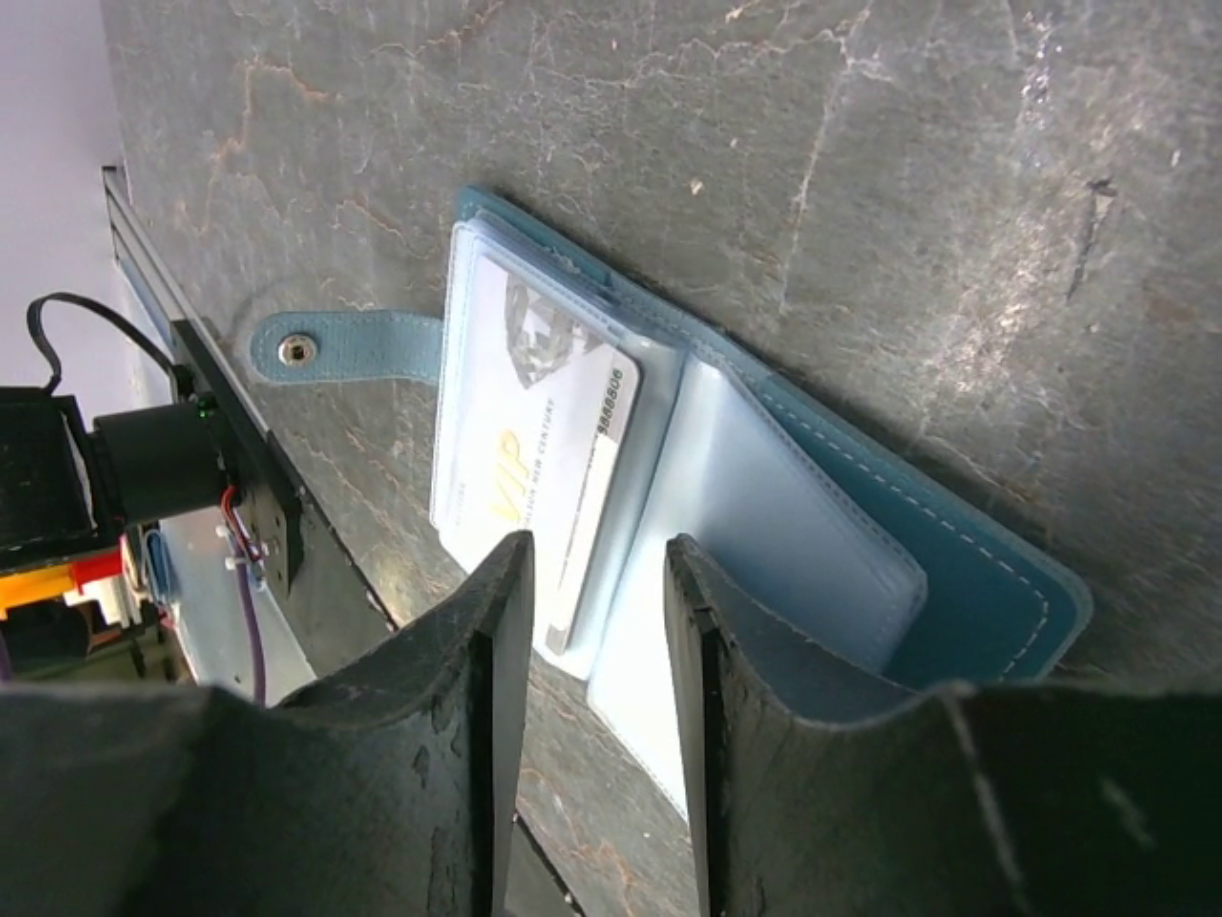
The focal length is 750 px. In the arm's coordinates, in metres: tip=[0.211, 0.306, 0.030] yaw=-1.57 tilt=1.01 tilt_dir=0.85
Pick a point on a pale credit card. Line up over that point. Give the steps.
Pale credit card: pixel (545, 392)
Spot straight below the gripper: (640, 534)
Offset right in the picture ≈ -0.023 m
Offset up in the picture ≈ 0.028 m
Picture right, in the arm's axes = (cos(yaw), sin(yaw)) = (cos(-1.57), sin(-1.57)) = (0.001, -1.000)
Picture up, in the arm's axes = (-sin(yaw), cos(yaw)) = (1.000, 0.001)
Move = offset right · picture right + offset up · picture up = -0.023 · (0.001, -1.000) + 0.028 · (1.000, 0.001) = (0.028, 0.023) m
Target = tip + move = (0.211, 0.306) + (0.028, 0.023) = (0.239, 0.329) m
Distance to move = √(0.028² + 0.023²) = 0.036 m
Lined up before the move (within 0.02 m)? 0.036 ≥ 0.02, so no
